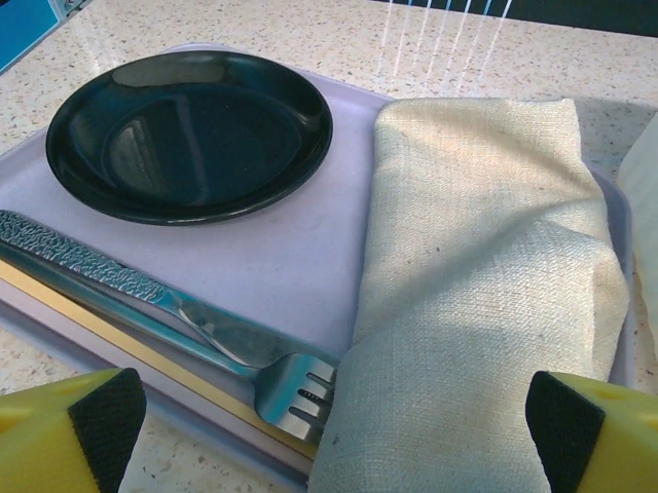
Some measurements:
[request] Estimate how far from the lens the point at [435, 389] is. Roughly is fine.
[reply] 11 centimetres
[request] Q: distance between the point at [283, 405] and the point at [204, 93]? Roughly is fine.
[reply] 20 centimetres
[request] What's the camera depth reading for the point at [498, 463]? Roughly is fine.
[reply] 11 centimetres
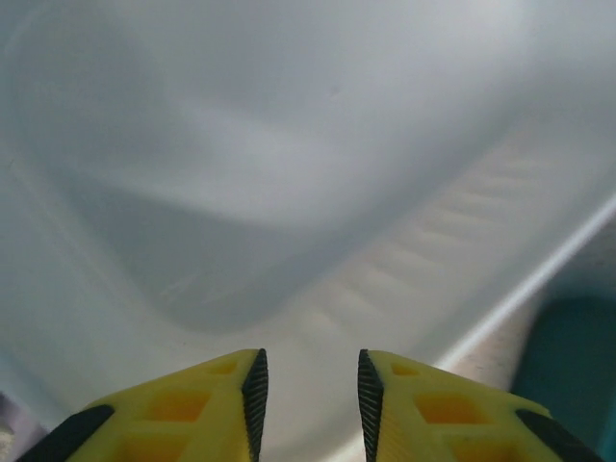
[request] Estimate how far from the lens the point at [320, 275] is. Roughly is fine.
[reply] 16 centimetres
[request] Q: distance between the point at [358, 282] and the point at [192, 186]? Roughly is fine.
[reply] 8 centimetres
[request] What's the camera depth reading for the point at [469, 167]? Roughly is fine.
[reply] 19 centimetres
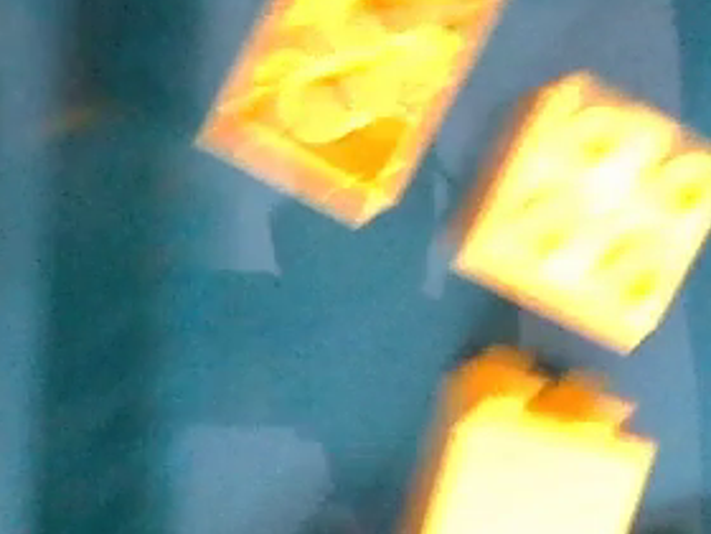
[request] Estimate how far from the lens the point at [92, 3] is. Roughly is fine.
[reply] 18 centimetres
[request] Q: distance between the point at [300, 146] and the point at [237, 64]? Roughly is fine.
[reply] 3 centimetres
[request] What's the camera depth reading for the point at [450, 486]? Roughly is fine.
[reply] 17 centimetres
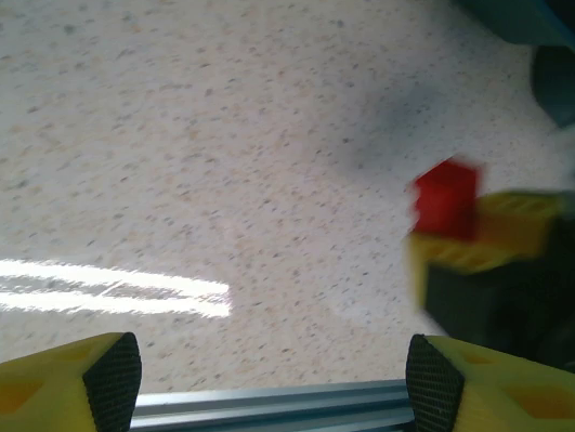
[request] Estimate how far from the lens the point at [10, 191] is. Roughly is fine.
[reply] 19 centimetres
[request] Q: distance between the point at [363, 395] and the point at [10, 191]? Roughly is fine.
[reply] 33 centimetres
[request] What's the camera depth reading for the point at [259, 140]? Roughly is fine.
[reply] 25 centimetres
